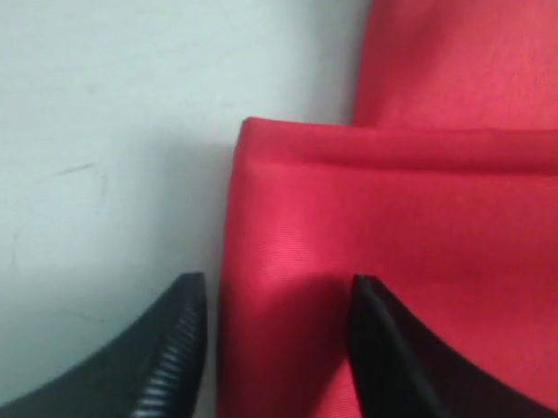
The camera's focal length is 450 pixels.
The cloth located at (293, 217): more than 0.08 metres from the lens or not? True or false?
True
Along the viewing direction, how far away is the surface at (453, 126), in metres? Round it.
About 0.14 metres
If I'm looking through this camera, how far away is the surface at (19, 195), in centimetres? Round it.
About 12 centimetres
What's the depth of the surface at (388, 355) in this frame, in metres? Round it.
About 0.10 metres
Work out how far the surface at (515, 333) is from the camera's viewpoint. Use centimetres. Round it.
About 14 centimetres
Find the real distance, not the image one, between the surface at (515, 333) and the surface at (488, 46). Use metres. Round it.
About 0.09 metres
